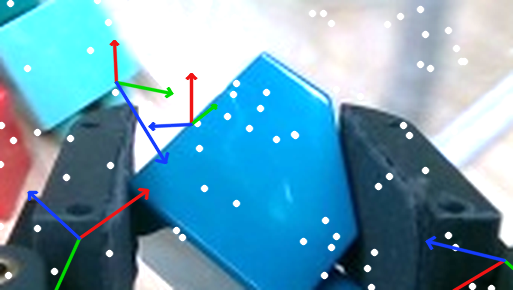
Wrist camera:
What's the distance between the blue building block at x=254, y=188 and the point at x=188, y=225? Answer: 0.011 meters
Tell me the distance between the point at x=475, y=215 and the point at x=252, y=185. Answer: 0.033 meters
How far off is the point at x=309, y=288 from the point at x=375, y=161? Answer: 0.019 meters
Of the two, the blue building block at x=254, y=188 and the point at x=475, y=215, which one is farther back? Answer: the blue building block at x=254, y=188
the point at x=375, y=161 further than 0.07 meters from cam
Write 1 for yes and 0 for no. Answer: 1
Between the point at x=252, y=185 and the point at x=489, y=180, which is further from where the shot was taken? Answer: the point at x=489, y=180
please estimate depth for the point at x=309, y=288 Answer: 0.091 meters
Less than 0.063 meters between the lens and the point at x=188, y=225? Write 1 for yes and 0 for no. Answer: 0
